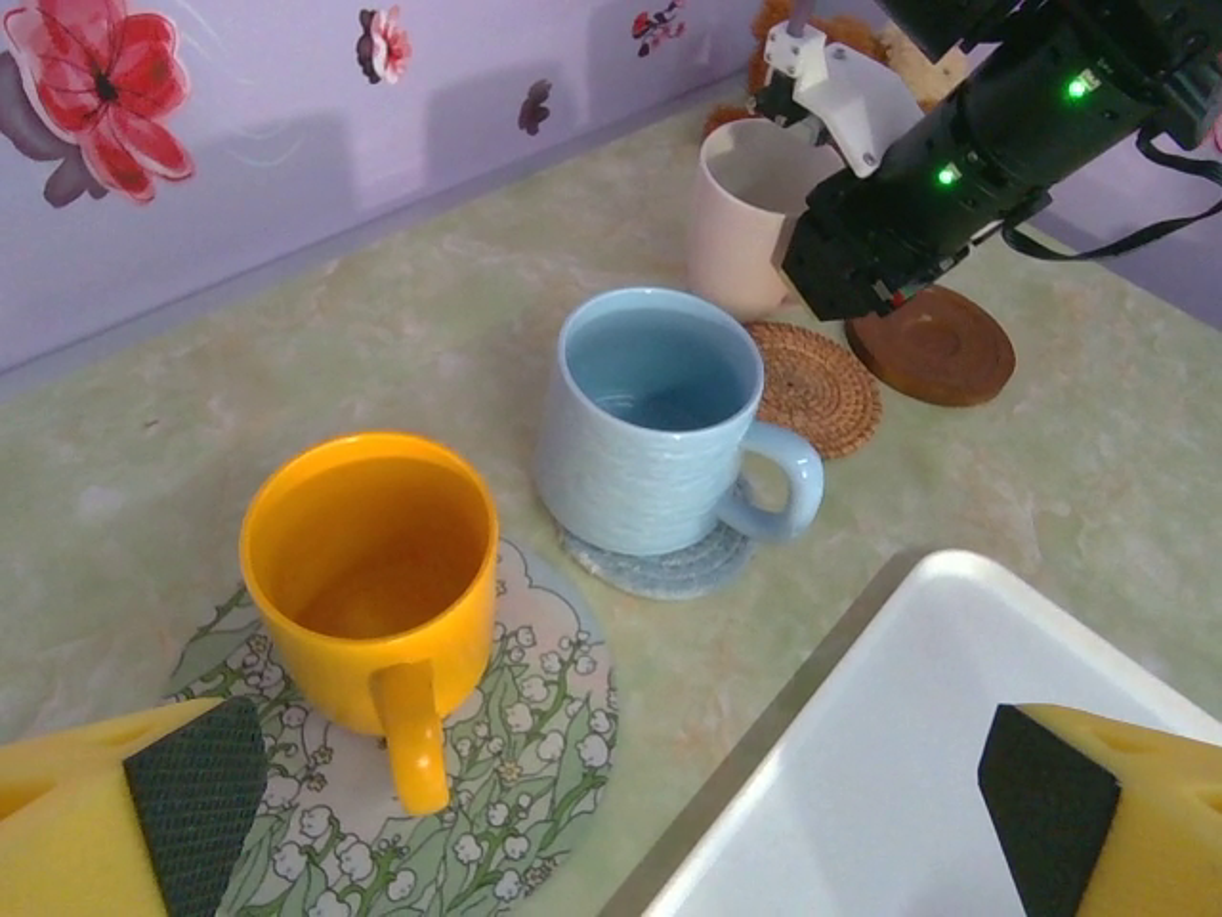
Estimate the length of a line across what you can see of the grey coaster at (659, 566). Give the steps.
True size ~ 8.1 cm
Edges: (583, 568), (747, 558)
Size in the image = sqrt((747 - 583)**2 + (568 - 558)**2) = 164 px
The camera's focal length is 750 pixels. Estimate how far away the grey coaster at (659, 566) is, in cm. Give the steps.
Distance from the camera = focal length * true size / size in the image = 750 * 8.1 / 164 = 37.0 cm
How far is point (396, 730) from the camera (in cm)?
22.0
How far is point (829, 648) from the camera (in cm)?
35.2
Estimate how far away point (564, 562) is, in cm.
36.0
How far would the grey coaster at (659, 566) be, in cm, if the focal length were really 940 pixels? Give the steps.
Distance from the camera = focal length * true size / size in the image = 940 * 8.1 / 164 = 46.4 cm
